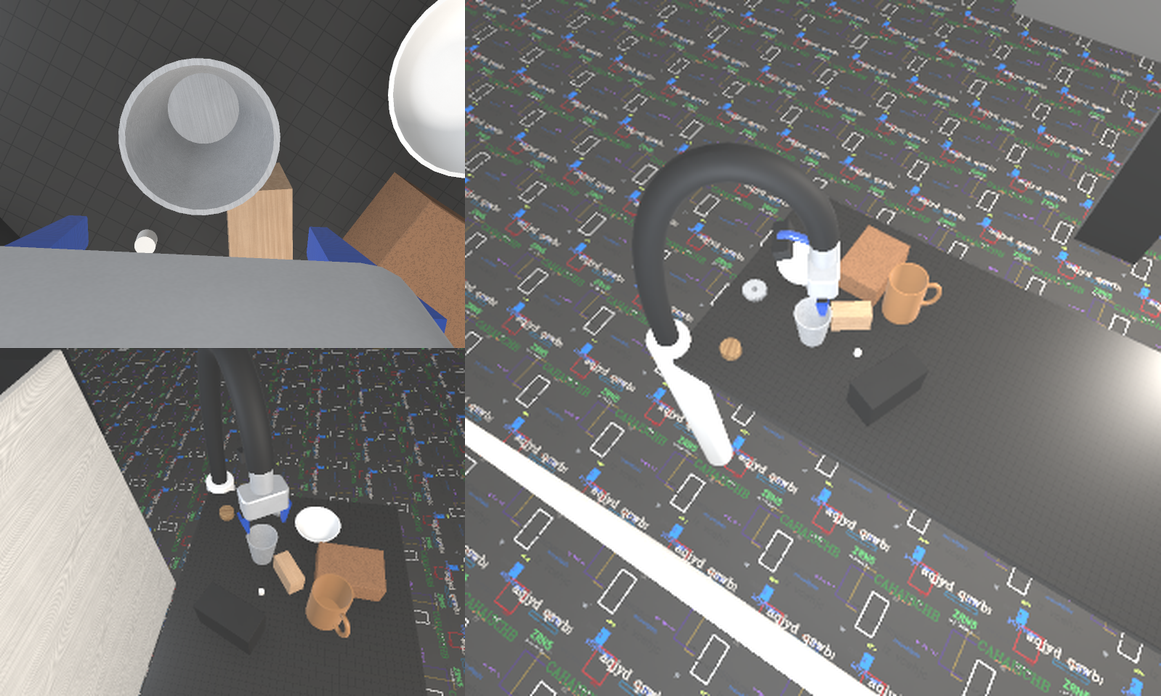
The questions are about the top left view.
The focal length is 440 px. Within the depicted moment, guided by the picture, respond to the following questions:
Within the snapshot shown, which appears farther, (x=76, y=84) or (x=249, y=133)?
(x=76, y=84)

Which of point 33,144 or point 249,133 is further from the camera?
point 33,144

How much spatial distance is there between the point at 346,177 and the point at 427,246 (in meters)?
0.073

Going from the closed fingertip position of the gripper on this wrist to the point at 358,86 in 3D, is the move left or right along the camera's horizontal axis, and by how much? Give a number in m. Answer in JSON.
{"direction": "right", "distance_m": 0.096}

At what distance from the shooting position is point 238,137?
27.7 cm

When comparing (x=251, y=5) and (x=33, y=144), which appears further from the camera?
(x=33, y=144)

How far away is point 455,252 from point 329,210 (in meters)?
0.086

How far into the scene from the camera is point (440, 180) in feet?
1.052

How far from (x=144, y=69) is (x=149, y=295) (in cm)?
24.2

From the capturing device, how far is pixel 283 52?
0.288 meters

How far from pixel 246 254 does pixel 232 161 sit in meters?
0.058

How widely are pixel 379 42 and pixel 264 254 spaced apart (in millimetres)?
156

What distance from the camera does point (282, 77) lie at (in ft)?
0.961

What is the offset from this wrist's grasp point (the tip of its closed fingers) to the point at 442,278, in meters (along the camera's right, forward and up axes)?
(0.144, 0.125, -0.044)

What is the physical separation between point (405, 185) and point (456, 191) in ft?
0.185

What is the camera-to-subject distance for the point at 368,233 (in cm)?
30.5

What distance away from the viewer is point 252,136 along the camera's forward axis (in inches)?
9.92

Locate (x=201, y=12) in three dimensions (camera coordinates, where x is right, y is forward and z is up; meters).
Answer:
(-0.019, 0.278, 0.102)

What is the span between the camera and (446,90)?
0.297 metres

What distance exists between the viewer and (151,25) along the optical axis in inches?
11.00

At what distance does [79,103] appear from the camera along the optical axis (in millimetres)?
292

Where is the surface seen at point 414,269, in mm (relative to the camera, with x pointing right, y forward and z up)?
(114, 277, -60)

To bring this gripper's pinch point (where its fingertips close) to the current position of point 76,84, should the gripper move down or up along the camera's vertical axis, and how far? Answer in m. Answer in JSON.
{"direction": "up", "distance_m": 0.080}

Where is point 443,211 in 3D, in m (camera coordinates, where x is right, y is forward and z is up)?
(0.126, 0.265, -0.022)

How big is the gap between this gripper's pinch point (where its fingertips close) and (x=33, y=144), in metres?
0.194
